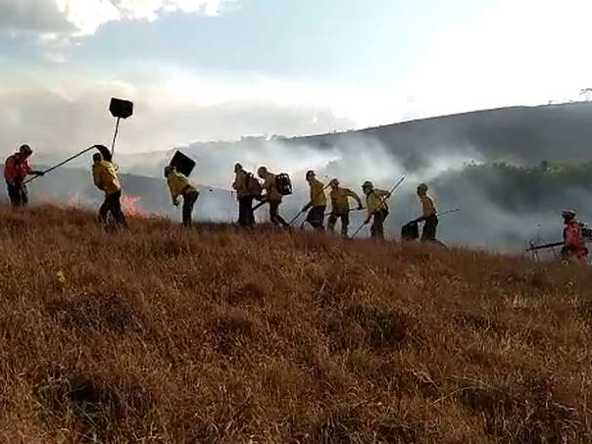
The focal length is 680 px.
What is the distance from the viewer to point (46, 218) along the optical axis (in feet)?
35.7

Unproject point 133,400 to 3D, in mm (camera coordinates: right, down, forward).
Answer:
(-936, 1030, 3860)

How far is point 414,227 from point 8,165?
27.6 feet

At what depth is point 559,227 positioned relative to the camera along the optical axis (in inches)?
1291

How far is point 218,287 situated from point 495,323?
2.70m

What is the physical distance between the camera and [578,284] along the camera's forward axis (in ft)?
31.3

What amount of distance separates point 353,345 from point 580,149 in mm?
41048

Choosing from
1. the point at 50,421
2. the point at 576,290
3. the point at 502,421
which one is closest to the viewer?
the point at 50,421

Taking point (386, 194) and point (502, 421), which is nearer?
point (502, 421)

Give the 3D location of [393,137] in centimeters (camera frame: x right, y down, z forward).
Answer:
(755, -654, 5298)

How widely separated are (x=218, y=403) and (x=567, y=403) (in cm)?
228

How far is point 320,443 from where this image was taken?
372 centimetres

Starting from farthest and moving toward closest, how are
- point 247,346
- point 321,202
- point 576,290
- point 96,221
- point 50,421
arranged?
point 321,202 → point 96,221 → point 576,290 → point 247,346 → point 50,421

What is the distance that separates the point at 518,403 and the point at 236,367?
73.5 inches

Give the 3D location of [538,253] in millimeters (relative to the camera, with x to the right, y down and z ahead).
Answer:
(4915, 637, 14019)

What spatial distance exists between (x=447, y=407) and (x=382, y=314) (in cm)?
185

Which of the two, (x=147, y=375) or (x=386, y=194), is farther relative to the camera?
(x=386, y=194)

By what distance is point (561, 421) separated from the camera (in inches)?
166

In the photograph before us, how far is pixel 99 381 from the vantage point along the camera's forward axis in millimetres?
3974

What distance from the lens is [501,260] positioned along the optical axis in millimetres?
11386

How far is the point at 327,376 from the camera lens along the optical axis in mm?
4616

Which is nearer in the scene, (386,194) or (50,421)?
(50,421)

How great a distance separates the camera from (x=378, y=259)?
9.67 meters
